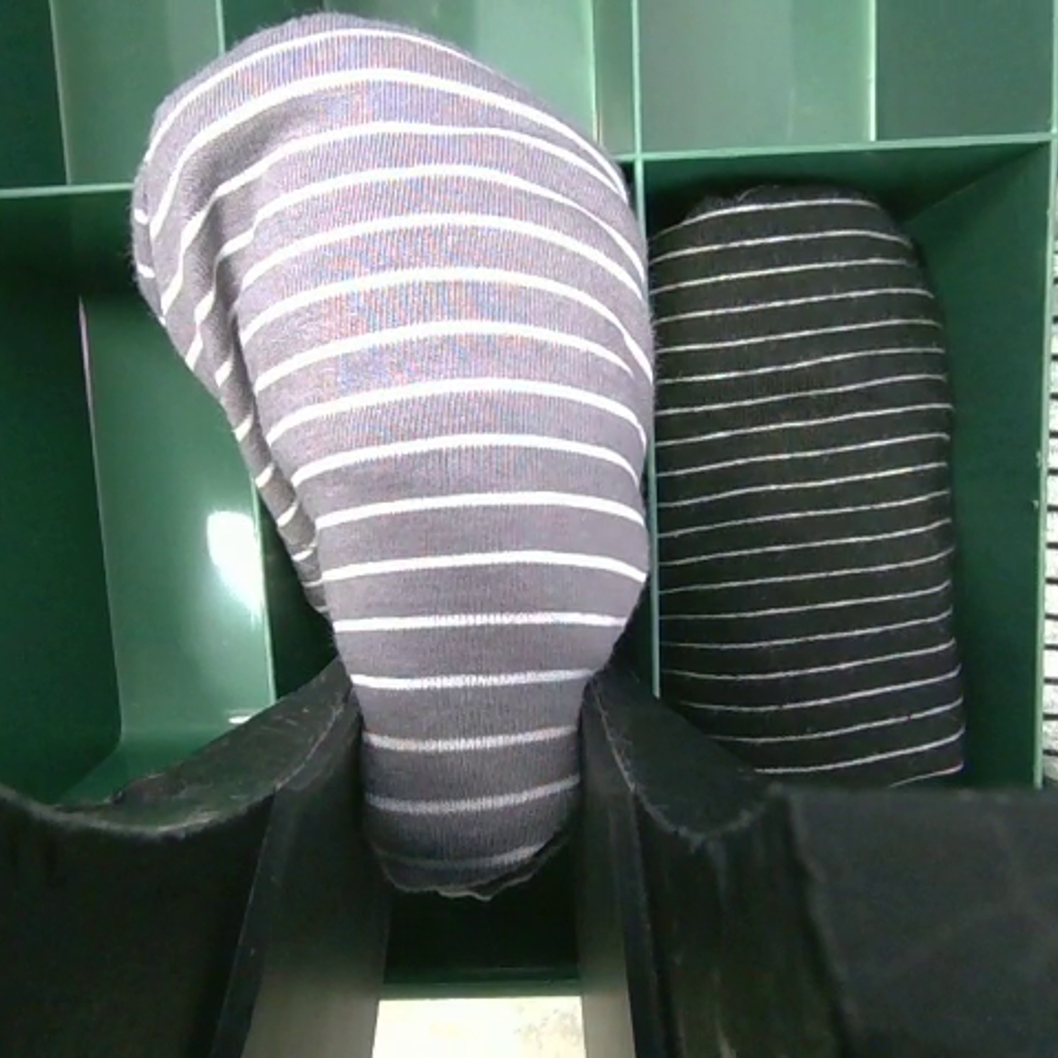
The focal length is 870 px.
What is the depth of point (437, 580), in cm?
9.4
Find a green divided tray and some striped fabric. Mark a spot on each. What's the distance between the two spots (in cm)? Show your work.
Green divided tray: pixel (47, 594), depth ≈ 17.6 cm
Striped fabric: pixel (395, 265), depth ≈ 9.5 cm
Difference across the image ≈ 9.3 cm
Depth difference = 17.6 − 9.5 = 8.1 cm
Total distance = √(difference across the image² + depth difference²) = √(9.3² + 8.1²) = 12.3 cm
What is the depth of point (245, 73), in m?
0.099
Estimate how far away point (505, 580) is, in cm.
9.4
